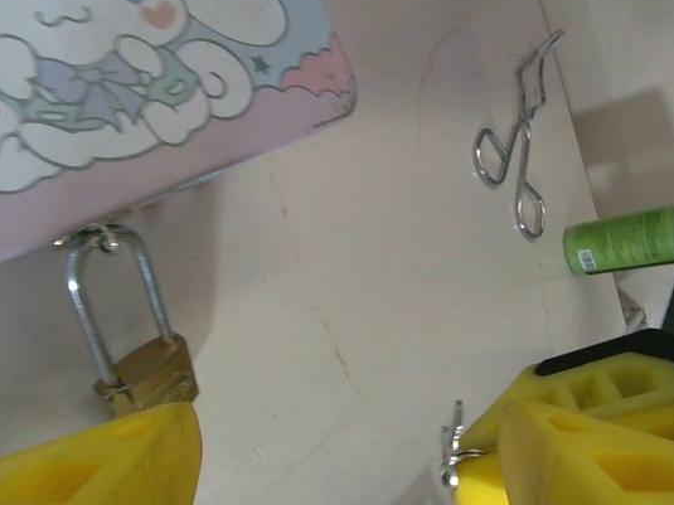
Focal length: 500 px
When you look at this photo, can you tell me which of the two, the spot at pixel 600,42 or the green tube at 640,238, is positioned farther away from the camera that took it?
the spot at pixel 600,42
I need to know: is the spot at pixel 173,470 nearer the camera than the spot at pixel 129,127 is?
yes
How far does the camera sit from the pastel cartoon tin at 101,54?
about 10.4 centimetres
Give an estimate of the distance between the pastel cartoon tin at 101,54 and the spot at pixel 343,10.
about 21.6 centimetres
For this image, determine the depth of the spot at pixel 494,365.
about 33.5 centimetres
Find the distance between the spot at pixel 343,10 and the camera.
about 28.8 centimetres
Say which is more distant from the camera: the spot at pixel 518,106 or the spot at pixel 646,403.
the spot at pixel 518,106
